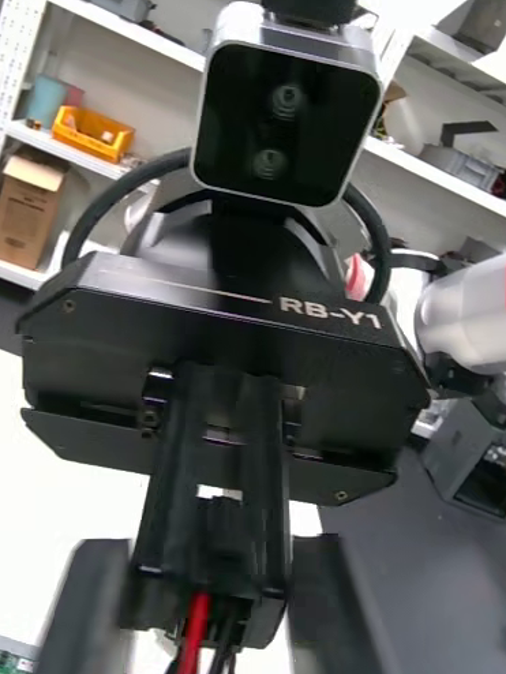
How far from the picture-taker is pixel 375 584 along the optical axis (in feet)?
6.39

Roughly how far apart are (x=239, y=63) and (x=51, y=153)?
2.65 m

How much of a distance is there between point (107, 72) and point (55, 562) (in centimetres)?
263.2

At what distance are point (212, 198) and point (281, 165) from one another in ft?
0.17

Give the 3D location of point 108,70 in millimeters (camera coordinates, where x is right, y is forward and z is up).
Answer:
(-737, 2622, 1365)

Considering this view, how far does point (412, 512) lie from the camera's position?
2.52 meters

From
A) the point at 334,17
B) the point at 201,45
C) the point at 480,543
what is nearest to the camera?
the point at 334,17

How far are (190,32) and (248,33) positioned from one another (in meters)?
2.87

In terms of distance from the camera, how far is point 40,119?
2.31 meters

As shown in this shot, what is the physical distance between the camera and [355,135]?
134 mm

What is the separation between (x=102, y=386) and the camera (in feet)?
0.51

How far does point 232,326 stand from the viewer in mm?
138

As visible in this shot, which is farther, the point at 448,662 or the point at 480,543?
the point at 480,543

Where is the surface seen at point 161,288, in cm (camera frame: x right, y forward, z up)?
(-2.4, 14.1, 1.3)

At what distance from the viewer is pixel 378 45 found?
7.871 ft

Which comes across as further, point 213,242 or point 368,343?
point 213,242

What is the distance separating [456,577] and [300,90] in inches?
96.79

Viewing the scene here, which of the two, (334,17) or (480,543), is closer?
(334,17)

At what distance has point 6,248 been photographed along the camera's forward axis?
246.5 centimetres

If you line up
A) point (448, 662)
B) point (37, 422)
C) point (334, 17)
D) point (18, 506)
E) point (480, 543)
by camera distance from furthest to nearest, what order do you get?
point (480, 543), point (448, 662), point (18, 506), point (37, 422), point (334, 17)

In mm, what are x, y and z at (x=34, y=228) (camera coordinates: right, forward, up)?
(-1023, 2435, 510)

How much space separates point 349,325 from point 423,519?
8.564 ft

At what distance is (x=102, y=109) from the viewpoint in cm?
268.9
